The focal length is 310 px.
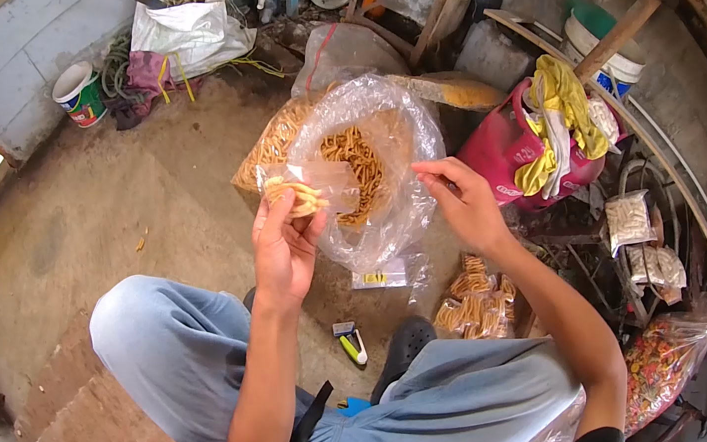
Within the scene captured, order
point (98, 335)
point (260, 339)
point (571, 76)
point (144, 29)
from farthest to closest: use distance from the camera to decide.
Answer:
point (144, 29) → point (571, 76) → point (260, 339) → point (98, 335)

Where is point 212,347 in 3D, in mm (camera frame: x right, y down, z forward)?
(-155, 142, 292)

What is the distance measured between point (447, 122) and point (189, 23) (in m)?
0.822

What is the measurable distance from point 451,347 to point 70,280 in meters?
1.056

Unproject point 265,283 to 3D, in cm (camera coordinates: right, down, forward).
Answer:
(-9.5, 6.8, 31.5)

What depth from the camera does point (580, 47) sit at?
0.580 meters

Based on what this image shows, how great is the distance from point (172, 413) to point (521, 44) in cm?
129.1

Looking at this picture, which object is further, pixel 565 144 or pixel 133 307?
pixel 565 144

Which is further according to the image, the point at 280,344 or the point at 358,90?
the point at 358,90

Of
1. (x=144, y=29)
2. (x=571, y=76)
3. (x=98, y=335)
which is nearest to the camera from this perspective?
(x=98, y=335)

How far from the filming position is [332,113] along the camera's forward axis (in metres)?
0.550

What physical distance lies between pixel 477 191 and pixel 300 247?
215 millimetres

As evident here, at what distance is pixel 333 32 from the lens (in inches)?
32.23

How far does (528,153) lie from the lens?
21.88 inches

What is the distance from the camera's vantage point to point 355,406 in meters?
0.638

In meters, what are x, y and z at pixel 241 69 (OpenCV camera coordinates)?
(-0.381, -0.529, 0.913)

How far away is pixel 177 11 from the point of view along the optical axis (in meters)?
0.592

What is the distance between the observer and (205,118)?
0.842 m

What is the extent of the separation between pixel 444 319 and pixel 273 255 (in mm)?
605

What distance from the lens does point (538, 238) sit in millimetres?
895

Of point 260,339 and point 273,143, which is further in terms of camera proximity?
point 273,143

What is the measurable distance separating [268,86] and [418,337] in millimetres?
882

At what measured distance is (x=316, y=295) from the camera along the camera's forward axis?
0.735m
